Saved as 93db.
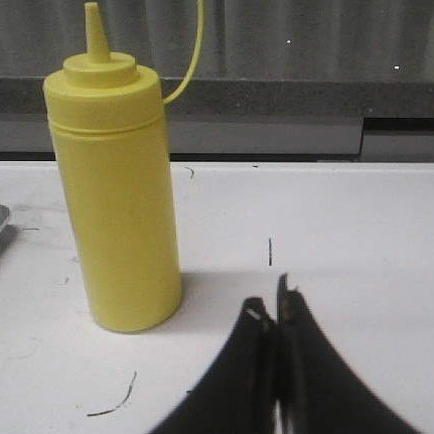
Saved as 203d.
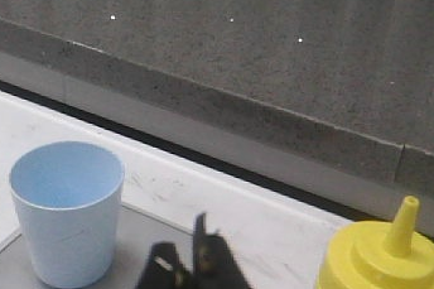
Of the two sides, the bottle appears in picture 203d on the right.
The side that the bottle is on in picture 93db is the left.
